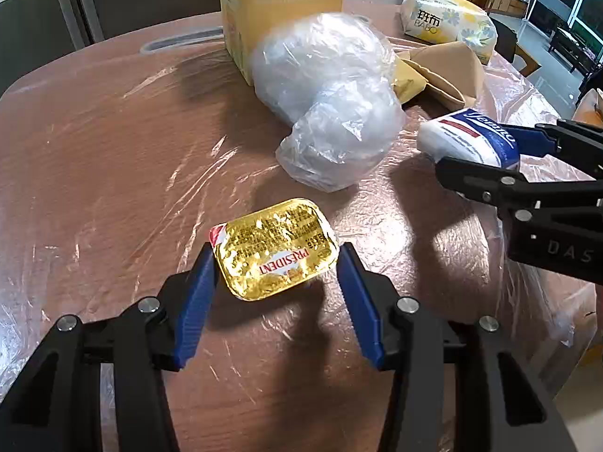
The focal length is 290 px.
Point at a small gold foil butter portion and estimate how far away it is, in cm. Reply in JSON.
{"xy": [273, 248], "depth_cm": 11.3}
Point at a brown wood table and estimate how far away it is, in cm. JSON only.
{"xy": [270, 397], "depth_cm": 10.0}
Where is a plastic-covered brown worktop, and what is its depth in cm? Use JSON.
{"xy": [92, 167], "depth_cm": 16.6}
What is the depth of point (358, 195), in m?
0.160
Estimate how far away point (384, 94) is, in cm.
12.8
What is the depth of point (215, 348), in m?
0.111
